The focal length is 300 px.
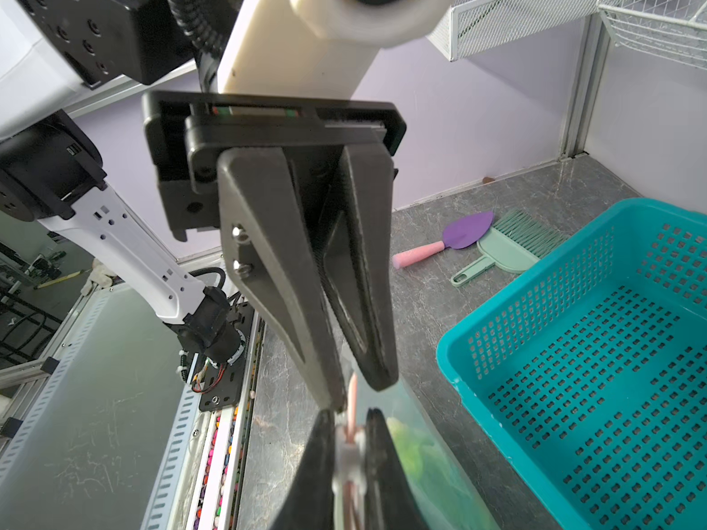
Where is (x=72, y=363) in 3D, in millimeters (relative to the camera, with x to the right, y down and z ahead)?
(-647, 212, 680)

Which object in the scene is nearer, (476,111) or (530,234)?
(530,234)

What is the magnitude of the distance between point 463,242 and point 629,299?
241 millimetres

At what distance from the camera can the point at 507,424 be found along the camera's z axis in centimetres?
37.5

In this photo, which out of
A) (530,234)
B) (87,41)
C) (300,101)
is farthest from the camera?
(530,234)

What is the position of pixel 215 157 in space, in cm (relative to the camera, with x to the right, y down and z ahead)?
(-4.3, -3.2, 9.3)

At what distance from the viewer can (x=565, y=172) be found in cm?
62.6

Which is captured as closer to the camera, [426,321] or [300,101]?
[300,101]

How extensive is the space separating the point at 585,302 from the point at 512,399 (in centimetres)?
17.1

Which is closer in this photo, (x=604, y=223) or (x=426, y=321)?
(x=604, y=223)

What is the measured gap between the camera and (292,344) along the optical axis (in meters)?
0.120

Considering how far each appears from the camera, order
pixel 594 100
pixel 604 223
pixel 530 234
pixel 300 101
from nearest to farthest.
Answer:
pixel 300 101 < pixel 604 223 < pixel 530 234 < pixel 594 100

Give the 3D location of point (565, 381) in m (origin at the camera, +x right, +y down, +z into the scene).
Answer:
(0.263, 0.135, 0.388)

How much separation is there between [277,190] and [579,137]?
2.569 ft

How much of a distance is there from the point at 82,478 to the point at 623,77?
1.117 meters

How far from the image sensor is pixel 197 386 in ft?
1.743

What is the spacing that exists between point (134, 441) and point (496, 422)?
57.1 centimetres

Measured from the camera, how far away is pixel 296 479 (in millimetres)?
68

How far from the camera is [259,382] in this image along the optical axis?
1.695ft

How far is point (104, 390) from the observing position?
600mm

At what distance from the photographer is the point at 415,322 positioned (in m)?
0.503

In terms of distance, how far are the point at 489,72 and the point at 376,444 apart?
2.191 feet

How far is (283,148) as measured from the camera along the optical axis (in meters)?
0.101
